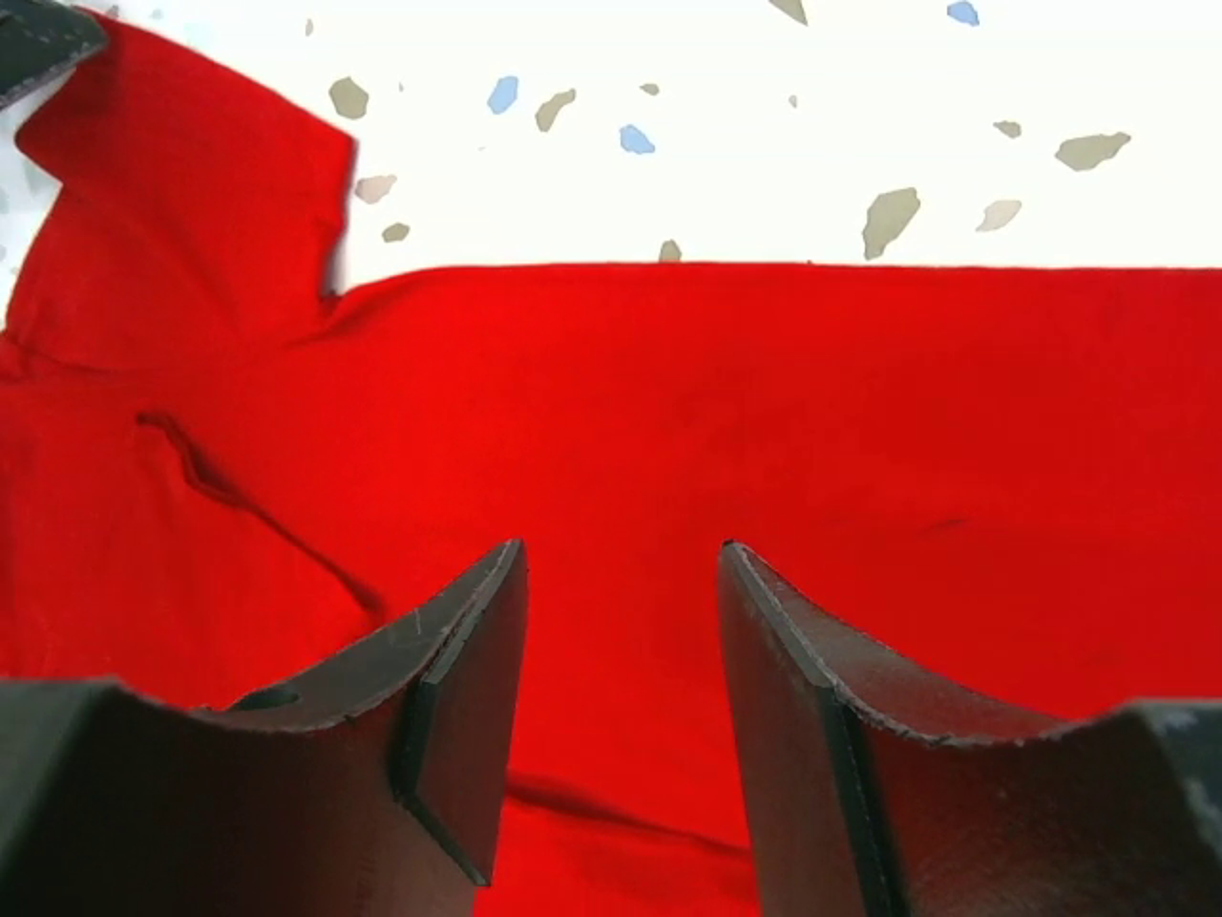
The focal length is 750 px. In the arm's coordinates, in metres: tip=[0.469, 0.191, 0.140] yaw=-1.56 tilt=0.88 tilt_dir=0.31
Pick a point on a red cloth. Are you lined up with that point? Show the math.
Red cloth: at (252, 463)
Spot straight below the gripper: (741, 506)
Error right in the picture ≈ -0.218 m
Error up in the picture ≈ 0.013 m
Picture right, in the arm's axes = (cos(yaw), sin(yaw)) = (cos(-1.56), sin(-1.56)) = (0.011, -1.000)
Picture up, in the arm's axes = (-sin(yaw), cos(yaw)) = (1.000, 0.011)
Move = error right × picture right + error up × picture up = -0.218 × (0.011, -1.000) + 0.013 × (1.000, 0.011) = (0.011, 0.218) m
Target = tip + move = (0.469, 0.191) + (0.011, 0.218) = (0.480, 0.409) m
Distance to move = √(0.011² + 0.218²) = 0.218 m
Lined up (within 0.02 m)? 0.218 ≥ 0.02, so no
